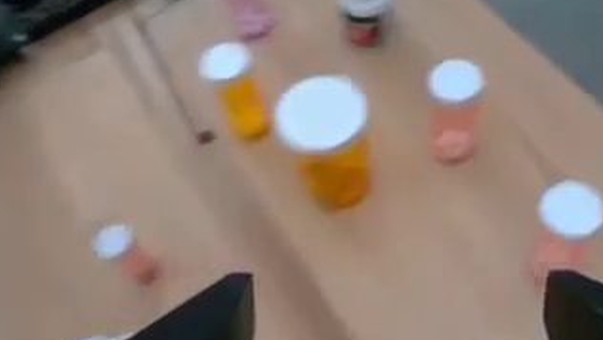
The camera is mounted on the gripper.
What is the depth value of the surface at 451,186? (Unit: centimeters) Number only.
34.4
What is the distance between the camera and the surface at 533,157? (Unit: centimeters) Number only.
34.2
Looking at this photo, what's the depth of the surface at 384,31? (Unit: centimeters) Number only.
39.7
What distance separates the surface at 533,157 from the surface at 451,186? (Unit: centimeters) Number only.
4.9
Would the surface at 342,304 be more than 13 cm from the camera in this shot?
Yes.
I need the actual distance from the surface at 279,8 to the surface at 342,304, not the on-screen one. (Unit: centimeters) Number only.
22.2
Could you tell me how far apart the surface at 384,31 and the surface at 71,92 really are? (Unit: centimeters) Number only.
37.0
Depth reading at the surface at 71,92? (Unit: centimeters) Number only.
63.9
